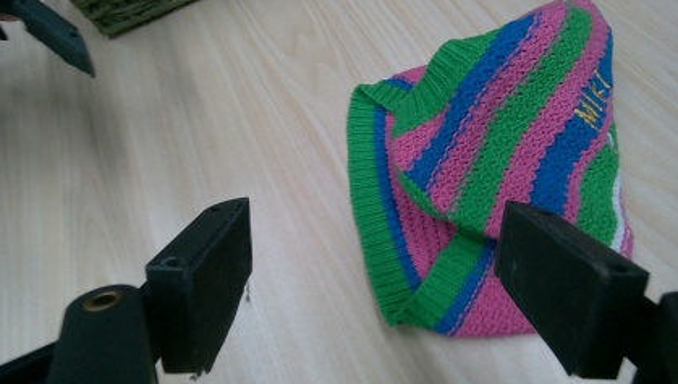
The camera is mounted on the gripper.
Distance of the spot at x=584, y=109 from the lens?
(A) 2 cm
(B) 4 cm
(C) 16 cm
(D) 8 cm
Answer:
C
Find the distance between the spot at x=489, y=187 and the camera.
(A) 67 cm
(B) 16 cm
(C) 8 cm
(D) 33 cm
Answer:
B
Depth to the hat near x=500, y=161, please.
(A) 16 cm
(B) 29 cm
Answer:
A
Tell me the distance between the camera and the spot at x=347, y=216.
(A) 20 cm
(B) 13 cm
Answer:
A
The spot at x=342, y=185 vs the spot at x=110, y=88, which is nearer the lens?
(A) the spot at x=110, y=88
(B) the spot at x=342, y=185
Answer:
B
